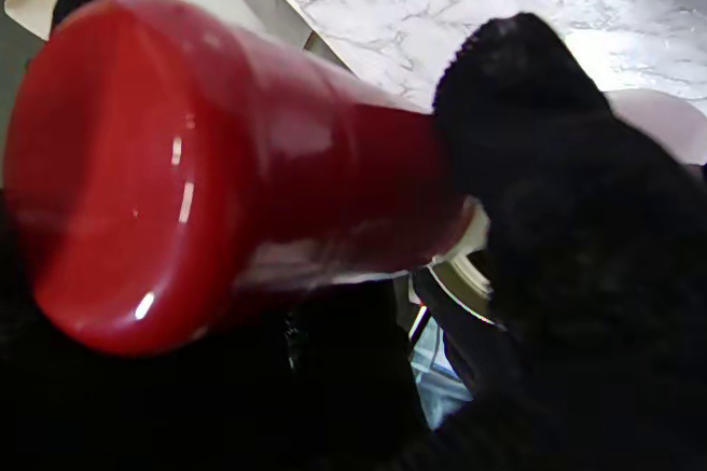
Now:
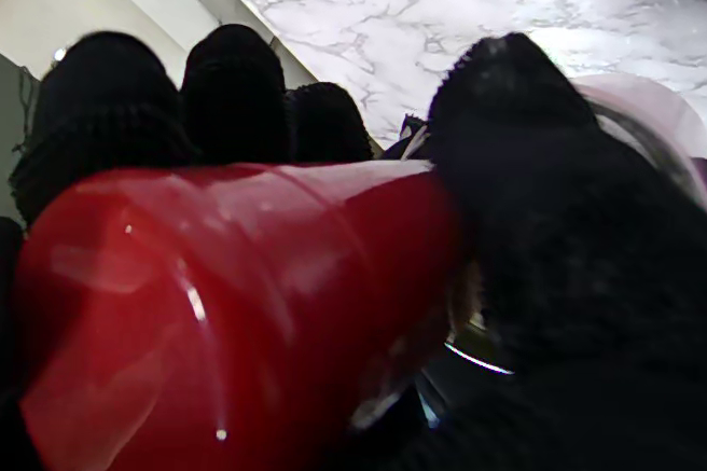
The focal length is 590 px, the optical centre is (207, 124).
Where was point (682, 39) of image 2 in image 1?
out of view
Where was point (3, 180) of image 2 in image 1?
hidden
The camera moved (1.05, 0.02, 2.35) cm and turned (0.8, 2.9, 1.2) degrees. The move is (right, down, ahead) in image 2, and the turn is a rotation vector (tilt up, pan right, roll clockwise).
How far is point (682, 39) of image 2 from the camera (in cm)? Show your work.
Match in image 1: out of view, so can't triangulate
Depth by eye ~ 33.3 cm
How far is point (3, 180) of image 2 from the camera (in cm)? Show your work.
Match in image 1: hidden, so can't triangulate
Depth by eye ~ 67.2 cm
